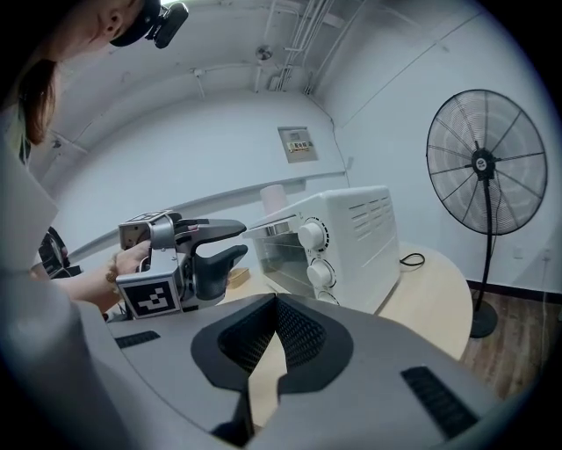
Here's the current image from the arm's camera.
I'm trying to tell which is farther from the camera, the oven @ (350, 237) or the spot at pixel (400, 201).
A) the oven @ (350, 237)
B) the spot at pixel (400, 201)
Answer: B
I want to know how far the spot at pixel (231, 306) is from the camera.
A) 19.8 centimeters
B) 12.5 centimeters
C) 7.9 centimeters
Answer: C
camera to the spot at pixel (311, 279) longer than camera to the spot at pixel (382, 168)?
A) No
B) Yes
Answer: A
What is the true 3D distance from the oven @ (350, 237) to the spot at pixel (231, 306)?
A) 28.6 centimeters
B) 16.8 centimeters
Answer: B
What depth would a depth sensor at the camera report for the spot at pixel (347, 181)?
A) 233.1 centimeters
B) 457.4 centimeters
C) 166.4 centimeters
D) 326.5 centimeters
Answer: C
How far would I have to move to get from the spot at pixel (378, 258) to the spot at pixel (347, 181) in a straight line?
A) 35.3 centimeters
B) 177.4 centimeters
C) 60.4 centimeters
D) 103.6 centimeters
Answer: B
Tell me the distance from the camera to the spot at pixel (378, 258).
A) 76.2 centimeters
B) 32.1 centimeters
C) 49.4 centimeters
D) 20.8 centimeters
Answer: D
